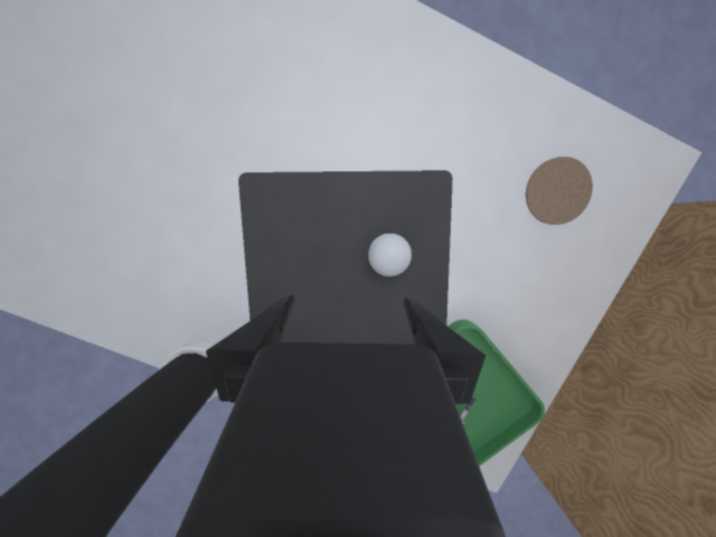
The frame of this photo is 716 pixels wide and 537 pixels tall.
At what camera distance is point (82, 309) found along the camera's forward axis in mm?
385

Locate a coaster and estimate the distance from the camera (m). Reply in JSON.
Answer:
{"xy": [558, 190], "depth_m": 0.369}

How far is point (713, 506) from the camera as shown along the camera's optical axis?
344 mm

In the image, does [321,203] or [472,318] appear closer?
[321,203]

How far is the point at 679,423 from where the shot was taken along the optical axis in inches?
15.80

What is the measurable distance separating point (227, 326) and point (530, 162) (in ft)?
1.61

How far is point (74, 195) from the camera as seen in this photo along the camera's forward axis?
36.0 centimetres

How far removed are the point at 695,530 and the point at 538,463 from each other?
9.56 inches

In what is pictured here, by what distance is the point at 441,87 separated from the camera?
34.8 cm

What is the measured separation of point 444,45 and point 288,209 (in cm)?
29.4

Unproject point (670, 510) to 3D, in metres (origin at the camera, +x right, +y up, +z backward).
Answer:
(0.442, -0.343, -0.375)

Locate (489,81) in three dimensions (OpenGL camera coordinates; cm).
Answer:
(17.3, 24.6, -34.8)

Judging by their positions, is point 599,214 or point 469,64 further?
point 599,214

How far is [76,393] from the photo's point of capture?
110.4cm

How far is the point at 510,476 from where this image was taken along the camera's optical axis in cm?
121.4

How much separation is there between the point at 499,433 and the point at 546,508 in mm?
1357

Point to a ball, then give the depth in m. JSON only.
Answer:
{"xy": [389, 254], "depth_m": 0.325}

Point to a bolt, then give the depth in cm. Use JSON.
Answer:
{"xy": [467, 408], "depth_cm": 41.1}

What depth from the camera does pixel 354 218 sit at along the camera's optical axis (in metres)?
0.37
